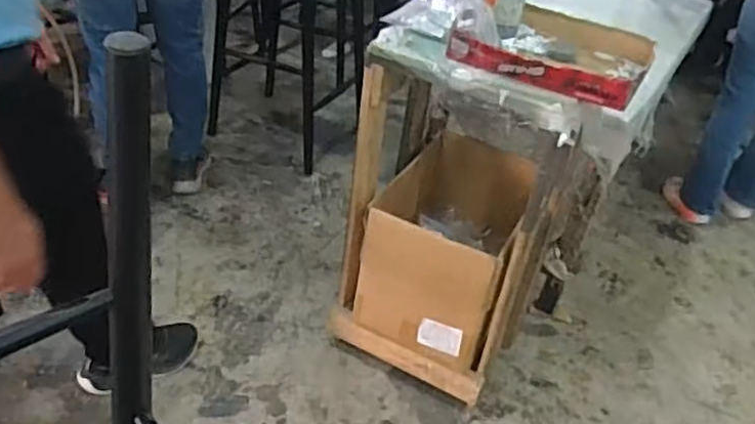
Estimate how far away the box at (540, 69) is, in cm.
133.4
